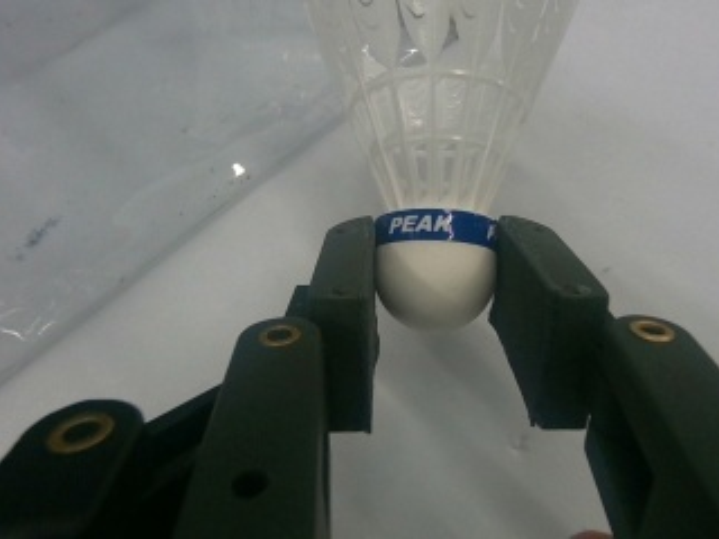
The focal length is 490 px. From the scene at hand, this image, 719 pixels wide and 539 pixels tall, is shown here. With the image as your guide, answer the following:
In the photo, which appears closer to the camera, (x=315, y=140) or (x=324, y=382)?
(x=324, y=382)

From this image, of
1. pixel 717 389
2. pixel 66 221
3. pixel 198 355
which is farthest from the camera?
pixel 66 221

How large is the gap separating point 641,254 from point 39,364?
0.17 meters

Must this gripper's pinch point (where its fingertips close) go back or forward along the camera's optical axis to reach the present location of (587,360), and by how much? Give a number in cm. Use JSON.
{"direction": "back", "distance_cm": 3.6}

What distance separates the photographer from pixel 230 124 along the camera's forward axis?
0.17m

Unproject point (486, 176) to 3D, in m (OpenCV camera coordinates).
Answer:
(0.027, -0.020, 0.103)

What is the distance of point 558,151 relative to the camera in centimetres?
15.1

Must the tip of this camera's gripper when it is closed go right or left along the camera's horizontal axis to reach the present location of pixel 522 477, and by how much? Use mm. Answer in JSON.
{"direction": "right", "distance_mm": 20}

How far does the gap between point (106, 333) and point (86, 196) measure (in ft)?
0.16

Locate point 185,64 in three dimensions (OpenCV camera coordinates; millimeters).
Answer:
(-63, -75, 183)

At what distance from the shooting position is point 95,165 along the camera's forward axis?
167 millimetres

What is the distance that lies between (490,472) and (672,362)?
0.06m

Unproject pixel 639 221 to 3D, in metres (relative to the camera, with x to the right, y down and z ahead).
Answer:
(0.082, -0.014, 0.137)

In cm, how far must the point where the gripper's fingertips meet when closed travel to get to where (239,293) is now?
6.0

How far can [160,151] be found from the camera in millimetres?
166

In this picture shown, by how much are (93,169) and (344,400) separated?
0.13m

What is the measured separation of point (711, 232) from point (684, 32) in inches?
3.37

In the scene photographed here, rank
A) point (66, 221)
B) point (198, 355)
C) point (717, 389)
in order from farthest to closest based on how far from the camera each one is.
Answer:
point (66, 221) > point (198, 355) > point (717, 389)

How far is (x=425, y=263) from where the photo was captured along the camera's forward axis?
9.6 centimetres

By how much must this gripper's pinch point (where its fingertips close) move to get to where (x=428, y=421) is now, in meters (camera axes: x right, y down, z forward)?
(-0.002, 0.031, 0.008)

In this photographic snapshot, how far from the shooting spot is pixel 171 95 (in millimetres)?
177

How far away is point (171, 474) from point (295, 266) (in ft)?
0.27

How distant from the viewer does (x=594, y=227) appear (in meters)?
0.14

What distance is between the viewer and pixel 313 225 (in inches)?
5.83

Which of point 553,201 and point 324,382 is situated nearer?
point 324,382

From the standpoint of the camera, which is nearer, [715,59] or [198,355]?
[198,355]

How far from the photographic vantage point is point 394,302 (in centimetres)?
10.1
